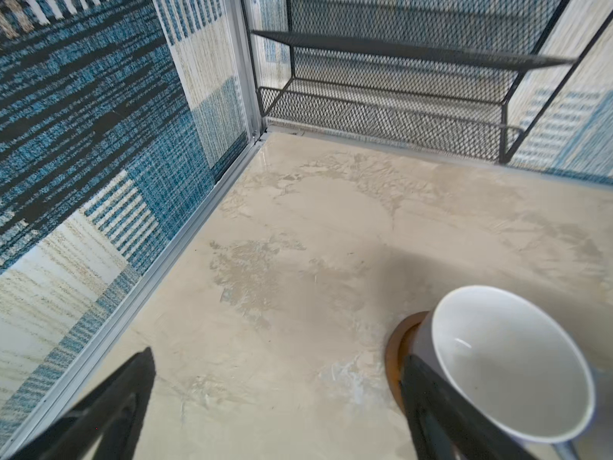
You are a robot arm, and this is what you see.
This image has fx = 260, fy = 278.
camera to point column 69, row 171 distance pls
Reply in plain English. Relative to the camera, point column 69, row 171 sits at a depth of 24.5 centimeters.
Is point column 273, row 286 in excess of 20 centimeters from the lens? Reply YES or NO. YES
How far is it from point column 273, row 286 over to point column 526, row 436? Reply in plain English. The actual distance between point column 273, row 286 and point column 526, row 436 is close to 22.8 centimeters.
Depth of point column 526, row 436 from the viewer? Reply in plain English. The depth at point column 526, row 436 is 16.0 centimeters.
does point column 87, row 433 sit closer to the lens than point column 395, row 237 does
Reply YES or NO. YES
